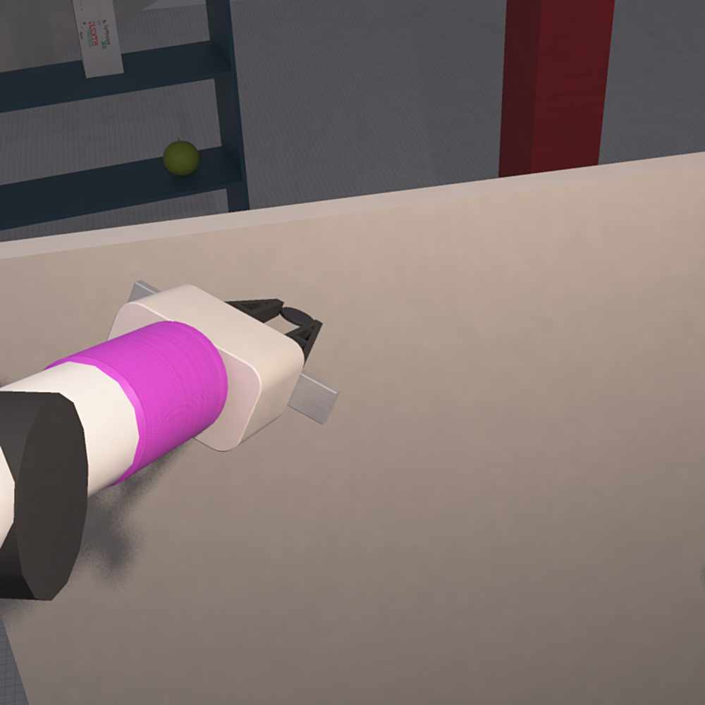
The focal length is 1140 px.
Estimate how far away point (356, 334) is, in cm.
74.3
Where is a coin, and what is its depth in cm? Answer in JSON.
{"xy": [295, 316], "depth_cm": 57.4}
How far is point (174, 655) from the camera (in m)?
0.881
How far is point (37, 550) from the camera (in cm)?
31.1
